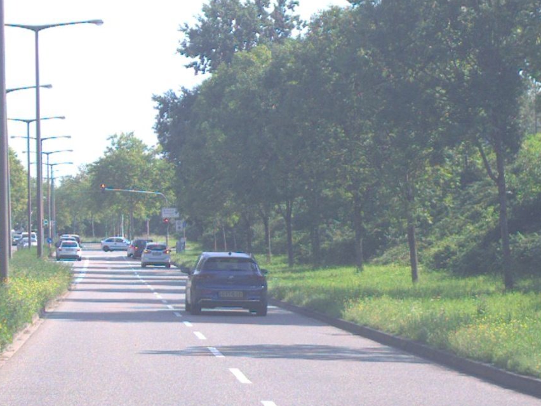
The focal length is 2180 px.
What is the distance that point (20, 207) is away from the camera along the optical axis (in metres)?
50.6

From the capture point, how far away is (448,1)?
155 ft

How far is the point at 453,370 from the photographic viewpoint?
2843cm

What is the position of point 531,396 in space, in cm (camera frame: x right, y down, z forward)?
(279, 205, 2335)

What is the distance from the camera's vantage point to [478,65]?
166ft

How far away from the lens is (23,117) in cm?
5076

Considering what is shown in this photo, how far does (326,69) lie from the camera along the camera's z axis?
64968 millimetres

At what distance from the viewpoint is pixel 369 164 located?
2621 inches

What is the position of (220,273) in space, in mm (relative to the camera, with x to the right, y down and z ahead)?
(-1118, 1576, 48743)

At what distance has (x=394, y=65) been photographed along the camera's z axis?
50.1 meters

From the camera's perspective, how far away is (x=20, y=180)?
5071 cm

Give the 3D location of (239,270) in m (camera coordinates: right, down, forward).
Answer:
(-0.69, 1.50, 48.65)
